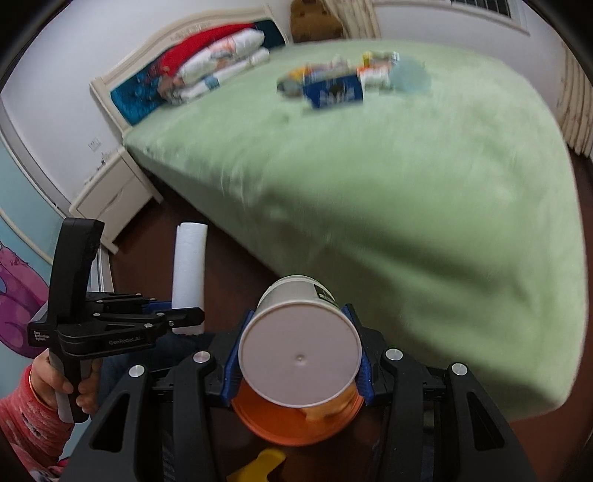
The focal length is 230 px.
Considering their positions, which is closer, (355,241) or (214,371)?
(214,371)

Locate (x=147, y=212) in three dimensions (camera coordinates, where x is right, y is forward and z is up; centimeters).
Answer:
(-109.3, 135.5, 32.1)

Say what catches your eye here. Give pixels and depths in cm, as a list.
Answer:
- foam tube [189,266]: 20.4 cm
- green bed [407,185]: 14.2 cm
- beige paper cup [298,352]: 7.7 cm
- white nightstand [111,200]: 104.0 cm

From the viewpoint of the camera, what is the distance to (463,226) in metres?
0.120

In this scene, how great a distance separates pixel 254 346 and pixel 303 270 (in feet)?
0.712

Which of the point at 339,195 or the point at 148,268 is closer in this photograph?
the point at 339,195

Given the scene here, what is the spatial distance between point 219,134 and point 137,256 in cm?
115.9

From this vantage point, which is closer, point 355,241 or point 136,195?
point 355,241

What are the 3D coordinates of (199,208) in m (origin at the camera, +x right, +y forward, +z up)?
(-0.271, 0.570, 0.134)

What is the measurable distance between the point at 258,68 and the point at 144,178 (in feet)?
3.203

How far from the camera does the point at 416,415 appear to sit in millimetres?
45

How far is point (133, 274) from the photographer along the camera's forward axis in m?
1.022

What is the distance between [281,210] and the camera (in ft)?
0.746

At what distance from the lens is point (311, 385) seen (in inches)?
3.02

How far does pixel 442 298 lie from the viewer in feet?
0.448

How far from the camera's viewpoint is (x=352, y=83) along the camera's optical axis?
0.741ft

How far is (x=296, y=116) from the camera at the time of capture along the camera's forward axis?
25.5 centimetres

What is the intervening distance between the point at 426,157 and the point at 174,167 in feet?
1.661
